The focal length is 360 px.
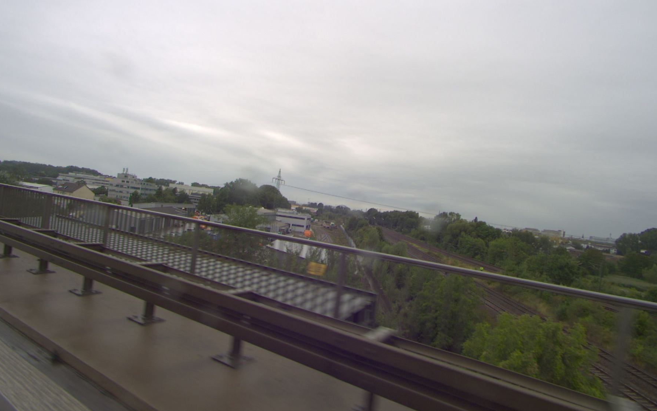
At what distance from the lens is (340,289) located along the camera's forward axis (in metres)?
26.9

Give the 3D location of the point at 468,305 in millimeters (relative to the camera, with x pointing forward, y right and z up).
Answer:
(46383, 18122, -12338)

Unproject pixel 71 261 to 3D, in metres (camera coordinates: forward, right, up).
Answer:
(4.18, -2.95, -0.63)

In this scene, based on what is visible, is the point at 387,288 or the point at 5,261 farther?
the point at 387,288

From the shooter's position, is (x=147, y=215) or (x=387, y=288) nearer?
(x=147, y=215)

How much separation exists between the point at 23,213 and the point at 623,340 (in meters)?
57.3

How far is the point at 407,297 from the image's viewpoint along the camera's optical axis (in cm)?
7101

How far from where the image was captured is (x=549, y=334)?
26774 millimetres

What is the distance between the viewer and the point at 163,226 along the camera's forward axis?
538 cm

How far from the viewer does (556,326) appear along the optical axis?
1027 inches

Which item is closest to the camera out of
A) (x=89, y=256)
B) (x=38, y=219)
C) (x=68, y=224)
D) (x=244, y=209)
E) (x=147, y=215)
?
(x=89, y=256)

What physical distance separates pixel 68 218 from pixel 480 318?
47685 mm

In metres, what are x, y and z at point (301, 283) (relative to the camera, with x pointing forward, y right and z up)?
(23.41, -1.76, -4.87)

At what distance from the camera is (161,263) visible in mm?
6316

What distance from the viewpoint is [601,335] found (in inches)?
1788

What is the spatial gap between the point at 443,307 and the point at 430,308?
122 inches

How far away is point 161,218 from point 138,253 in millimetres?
1971

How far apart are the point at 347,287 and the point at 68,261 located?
23862 mm

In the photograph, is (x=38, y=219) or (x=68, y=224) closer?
(x=68, y=224)

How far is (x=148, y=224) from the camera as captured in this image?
556 centimetres

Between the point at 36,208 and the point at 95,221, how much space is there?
8.12ft

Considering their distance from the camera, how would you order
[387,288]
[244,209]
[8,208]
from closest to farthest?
[8,208] → [244,209] → [387,288]

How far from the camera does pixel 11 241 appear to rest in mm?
5079
